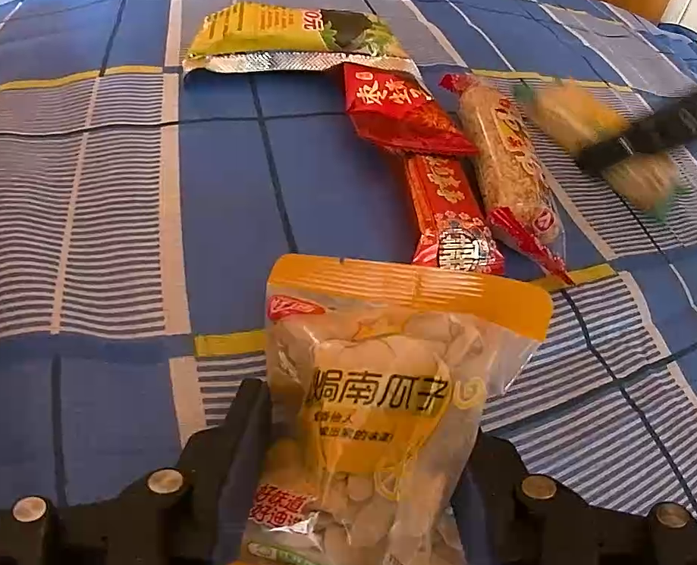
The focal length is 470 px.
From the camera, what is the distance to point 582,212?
0.639 feet

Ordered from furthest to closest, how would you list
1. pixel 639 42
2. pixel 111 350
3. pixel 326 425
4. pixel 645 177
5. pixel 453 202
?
1. pixel 639 42
2. pixel 645 177
3. pixel 453 202
4. pixel 111 350
5. pixel 326 425

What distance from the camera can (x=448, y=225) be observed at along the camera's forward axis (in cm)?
15.2

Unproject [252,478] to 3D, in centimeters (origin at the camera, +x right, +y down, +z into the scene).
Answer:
(-1.9, 4.0, 8.8)

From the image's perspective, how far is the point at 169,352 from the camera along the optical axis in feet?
0.406

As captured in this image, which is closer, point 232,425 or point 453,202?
point 232,425

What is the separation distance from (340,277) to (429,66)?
7.53 inches

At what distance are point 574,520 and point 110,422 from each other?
0.109 meters

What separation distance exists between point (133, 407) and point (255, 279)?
0.181 feet

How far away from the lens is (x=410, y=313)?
0.332 ft

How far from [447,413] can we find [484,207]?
0.359 ft

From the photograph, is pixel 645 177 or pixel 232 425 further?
pixel 645 177

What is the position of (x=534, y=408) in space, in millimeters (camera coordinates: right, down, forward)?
(57, 39, 132)

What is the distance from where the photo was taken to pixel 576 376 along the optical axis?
140 mm

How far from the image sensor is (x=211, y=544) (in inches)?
2.48

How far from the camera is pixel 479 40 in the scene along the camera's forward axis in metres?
0.287

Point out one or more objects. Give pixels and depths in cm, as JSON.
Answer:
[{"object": "long wrapper", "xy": [507, 164], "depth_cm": 16.6}, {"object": "green packet", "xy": [287, 43], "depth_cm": 19.9}, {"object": "blue plaid cloth", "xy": [62, 215], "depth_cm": 14.3}]

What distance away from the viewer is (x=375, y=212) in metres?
0.171
